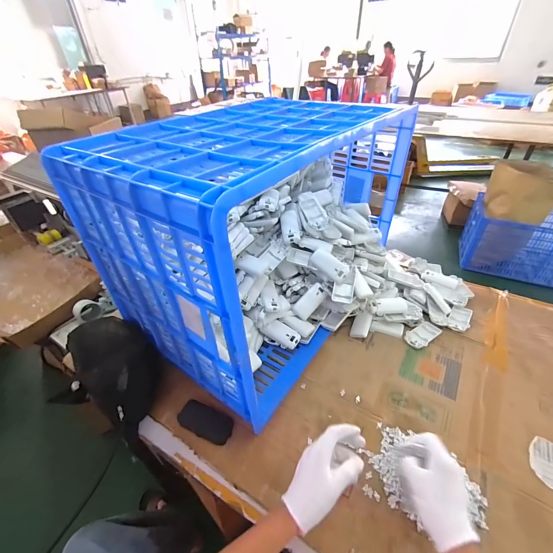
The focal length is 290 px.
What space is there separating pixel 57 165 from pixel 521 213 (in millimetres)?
2029

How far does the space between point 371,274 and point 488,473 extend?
1.419 ft

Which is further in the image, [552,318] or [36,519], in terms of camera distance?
[36,519]

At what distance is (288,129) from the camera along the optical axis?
53.5 centimetres

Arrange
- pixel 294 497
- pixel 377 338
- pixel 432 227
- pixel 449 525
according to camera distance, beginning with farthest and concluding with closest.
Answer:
pixel 432 227, pixel 377 338, pixel 294 497, pixel 449 525

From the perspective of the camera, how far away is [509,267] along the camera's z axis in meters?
1.74

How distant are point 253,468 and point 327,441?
17.0 cm

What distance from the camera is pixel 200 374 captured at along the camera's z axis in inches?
22.12

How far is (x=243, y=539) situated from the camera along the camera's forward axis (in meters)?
0.38

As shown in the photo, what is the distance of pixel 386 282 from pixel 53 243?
0.92m

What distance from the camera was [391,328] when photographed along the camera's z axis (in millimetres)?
709

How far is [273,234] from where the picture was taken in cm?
73.4

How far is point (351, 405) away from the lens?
58.0cm

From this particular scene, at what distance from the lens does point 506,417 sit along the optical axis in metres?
0.54

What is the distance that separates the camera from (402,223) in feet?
7.47

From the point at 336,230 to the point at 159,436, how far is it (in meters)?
0.57

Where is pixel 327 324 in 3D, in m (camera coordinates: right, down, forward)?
(0.122, 0.114, 0.696)

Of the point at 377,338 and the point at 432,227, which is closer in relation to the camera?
the point at 377,338

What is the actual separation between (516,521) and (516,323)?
1.436ft

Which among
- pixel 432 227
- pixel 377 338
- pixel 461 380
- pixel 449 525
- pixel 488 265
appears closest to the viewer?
pixel 449 525

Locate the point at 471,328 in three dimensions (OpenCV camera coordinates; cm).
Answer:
(46.8, 12.5, 69.7)

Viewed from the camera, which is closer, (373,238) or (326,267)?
(326,267)

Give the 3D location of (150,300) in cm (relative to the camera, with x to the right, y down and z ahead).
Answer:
(-23.1, 4.5, 53.4)
